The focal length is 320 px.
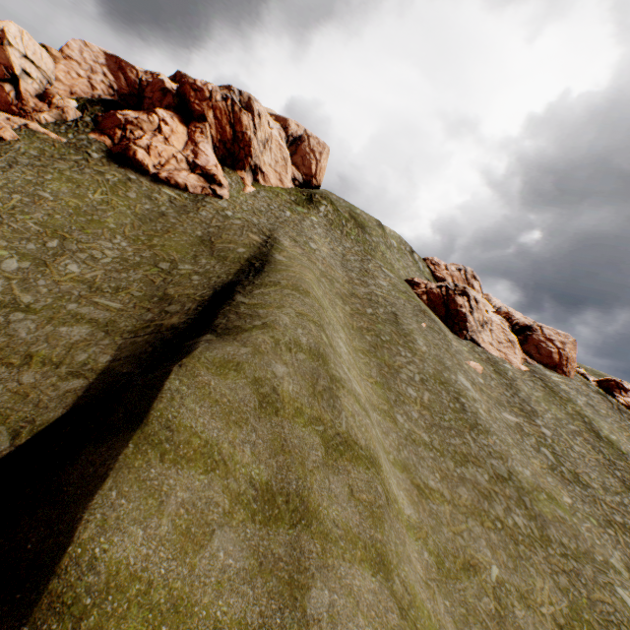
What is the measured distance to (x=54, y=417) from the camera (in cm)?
1253

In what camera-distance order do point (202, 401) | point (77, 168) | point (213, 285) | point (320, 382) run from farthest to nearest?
point (77, 168)
point (213, 285)
point (320, 382)
point (202, 401)

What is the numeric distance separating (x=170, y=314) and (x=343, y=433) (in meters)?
12.3

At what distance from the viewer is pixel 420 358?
2775cm

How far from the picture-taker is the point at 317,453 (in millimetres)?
12125

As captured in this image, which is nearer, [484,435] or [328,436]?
[328,436]

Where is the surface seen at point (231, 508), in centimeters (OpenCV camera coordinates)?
(-242, 563, 917)

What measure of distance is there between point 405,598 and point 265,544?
213 inches

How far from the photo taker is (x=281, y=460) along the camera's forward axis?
11.1 meters

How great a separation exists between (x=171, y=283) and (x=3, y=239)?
10.5 meters

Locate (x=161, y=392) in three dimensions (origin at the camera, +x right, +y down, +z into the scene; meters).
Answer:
(-5.02, 2.53, 10.32)

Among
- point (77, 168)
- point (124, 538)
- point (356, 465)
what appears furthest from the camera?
point (77, 168)

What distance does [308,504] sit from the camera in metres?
10.4

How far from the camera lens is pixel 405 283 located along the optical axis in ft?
147

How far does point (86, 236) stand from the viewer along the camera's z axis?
23719 millimetres

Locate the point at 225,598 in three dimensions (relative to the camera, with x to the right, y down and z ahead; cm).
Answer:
(-217, 690, 766)

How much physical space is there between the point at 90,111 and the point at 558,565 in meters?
57.8

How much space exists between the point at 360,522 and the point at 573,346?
155 feet

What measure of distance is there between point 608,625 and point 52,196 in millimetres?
43987

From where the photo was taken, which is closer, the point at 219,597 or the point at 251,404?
the point at 219,597

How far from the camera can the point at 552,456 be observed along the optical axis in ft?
83.7

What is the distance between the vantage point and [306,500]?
10.5 meters

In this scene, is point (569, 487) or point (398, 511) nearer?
point (398, 511)
